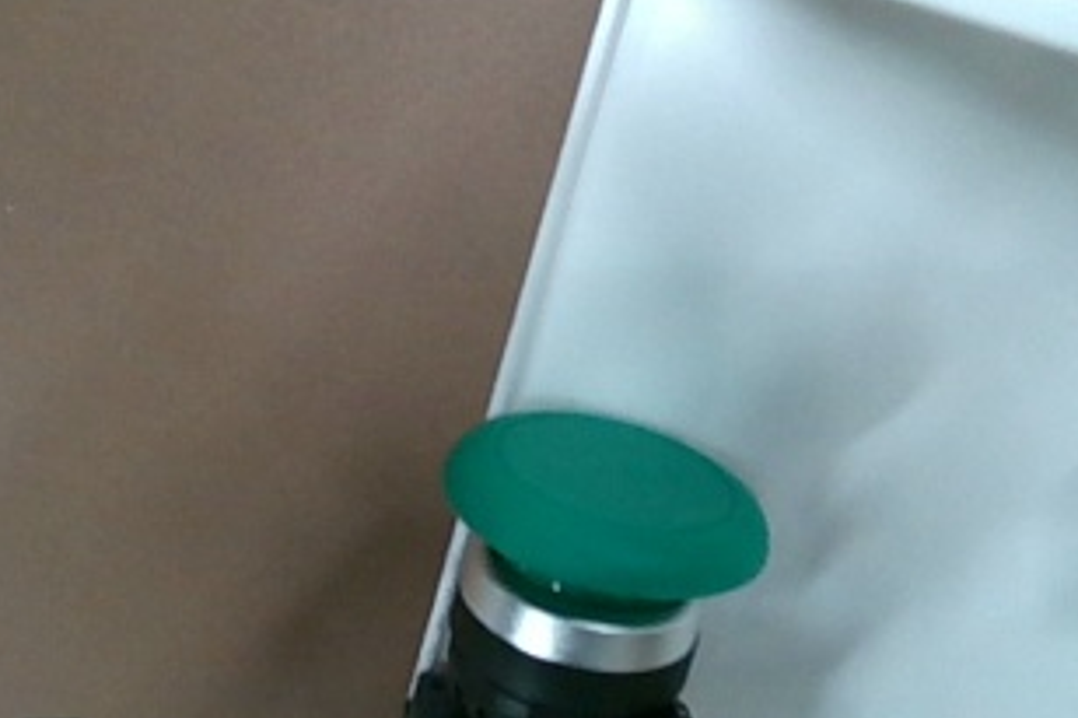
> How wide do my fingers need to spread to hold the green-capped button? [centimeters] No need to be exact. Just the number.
5
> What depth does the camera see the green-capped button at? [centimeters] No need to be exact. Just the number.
19
